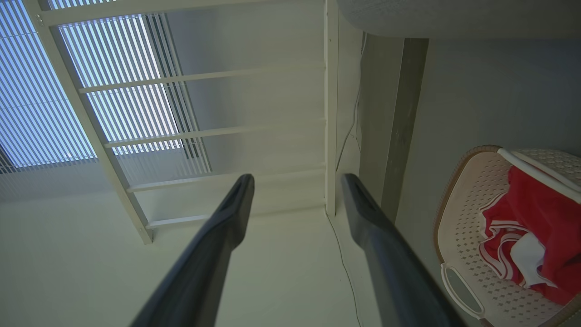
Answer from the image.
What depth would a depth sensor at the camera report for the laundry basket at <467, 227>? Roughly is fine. 46cm
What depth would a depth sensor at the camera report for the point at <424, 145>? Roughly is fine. 67cm
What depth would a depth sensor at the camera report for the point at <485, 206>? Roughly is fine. 42cm
